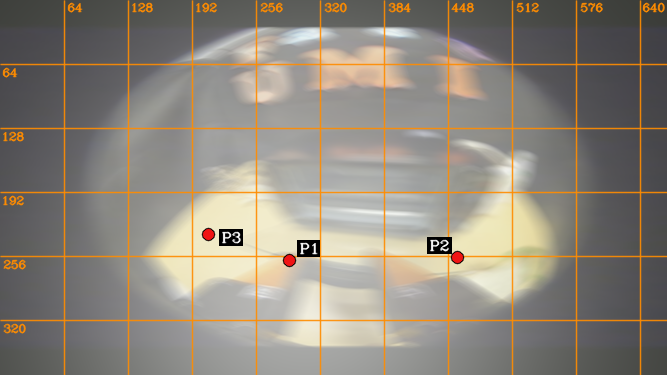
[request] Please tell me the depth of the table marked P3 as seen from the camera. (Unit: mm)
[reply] I'd estimate 375 millimetres.
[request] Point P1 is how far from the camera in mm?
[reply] That's 123 millimetres.
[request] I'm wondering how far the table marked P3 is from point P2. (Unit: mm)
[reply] That's roughly 606 millimetres.
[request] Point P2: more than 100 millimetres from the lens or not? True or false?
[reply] true
